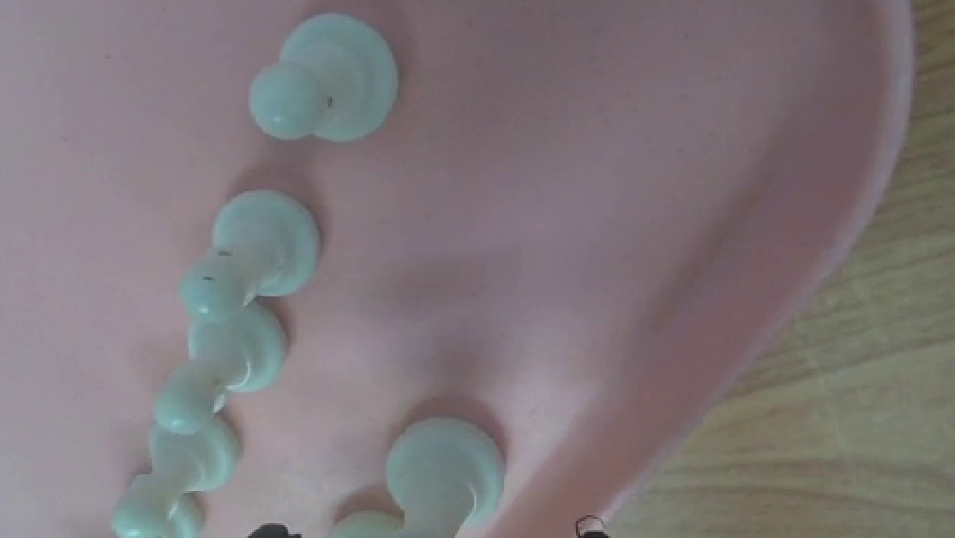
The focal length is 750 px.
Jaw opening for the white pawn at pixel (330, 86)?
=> 15 millimetres
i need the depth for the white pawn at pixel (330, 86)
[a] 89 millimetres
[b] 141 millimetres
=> [a] 89 millimetres
